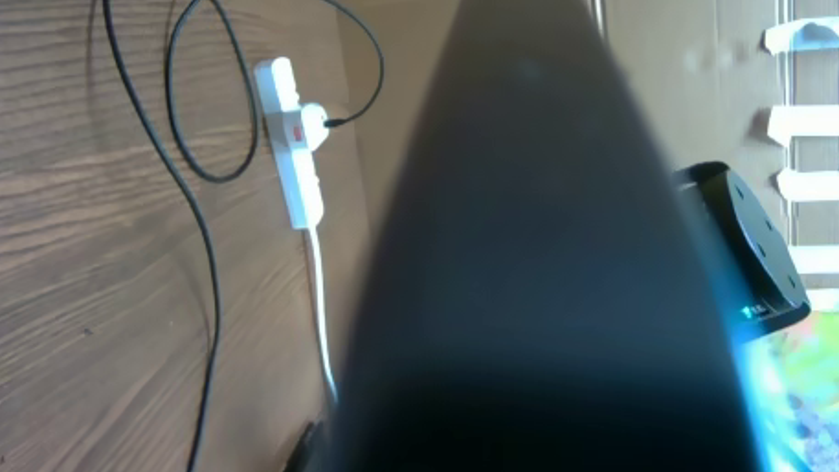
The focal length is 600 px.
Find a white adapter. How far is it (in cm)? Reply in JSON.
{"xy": [296, 122], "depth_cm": 68.1}
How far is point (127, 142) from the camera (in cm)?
44.1
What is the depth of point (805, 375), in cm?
110.7
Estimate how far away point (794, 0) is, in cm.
96.5
